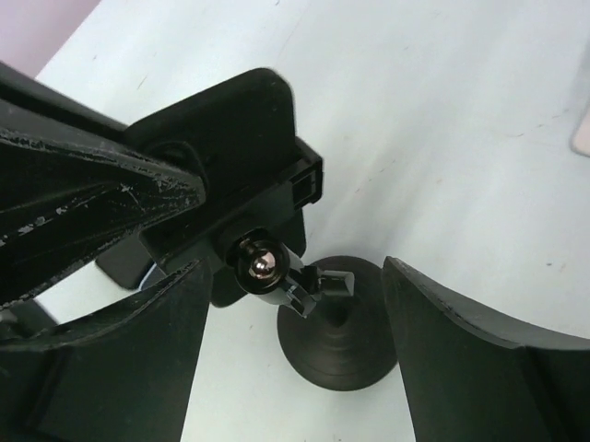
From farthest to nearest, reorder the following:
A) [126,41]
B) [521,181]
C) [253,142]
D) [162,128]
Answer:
1. [126,41]
2. [521,181]
3. [253,142]
4. [162,128]

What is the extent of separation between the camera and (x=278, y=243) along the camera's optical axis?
0.17m

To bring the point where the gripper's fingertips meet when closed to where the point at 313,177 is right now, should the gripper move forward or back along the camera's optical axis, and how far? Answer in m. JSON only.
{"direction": "forward", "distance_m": 0.039}

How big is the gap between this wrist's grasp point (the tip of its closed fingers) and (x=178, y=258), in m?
0.05

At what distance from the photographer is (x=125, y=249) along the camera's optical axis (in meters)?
0.41

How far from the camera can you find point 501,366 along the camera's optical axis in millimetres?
61

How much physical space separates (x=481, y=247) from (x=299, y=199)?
0.19m

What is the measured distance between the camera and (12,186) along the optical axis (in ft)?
0.34

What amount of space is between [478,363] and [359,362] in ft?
0.78

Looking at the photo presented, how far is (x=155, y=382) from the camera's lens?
0.09 meters

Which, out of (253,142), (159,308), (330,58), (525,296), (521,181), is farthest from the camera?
(330,58)

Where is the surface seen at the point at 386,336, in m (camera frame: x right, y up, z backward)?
(0.072, -0.092, -0.294)

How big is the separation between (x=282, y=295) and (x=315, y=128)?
277mm

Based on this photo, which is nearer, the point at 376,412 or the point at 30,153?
the point at 30,153

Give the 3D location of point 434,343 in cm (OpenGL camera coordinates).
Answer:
(3.5, -3.1, -9.2)

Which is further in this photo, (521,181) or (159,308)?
(521,181)

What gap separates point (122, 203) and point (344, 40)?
400mm

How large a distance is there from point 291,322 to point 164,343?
0.753ft

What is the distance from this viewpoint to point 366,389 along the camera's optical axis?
0.29 m

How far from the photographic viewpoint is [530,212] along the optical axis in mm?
301

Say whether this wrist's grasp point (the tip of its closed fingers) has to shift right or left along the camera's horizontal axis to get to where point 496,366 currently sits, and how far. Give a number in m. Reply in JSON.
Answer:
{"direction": "right", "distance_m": 0.036}

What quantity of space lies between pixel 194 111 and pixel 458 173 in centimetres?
27.3

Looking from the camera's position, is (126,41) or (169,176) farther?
(126,41)

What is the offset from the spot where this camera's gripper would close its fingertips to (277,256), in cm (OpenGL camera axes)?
(-0.9, 0.2, -1.5)

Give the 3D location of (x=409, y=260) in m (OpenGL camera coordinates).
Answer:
(0.097, -0.032, -0.317)

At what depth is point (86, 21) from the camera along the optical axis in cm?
65.4

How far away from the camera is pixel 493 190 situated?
0.32 m
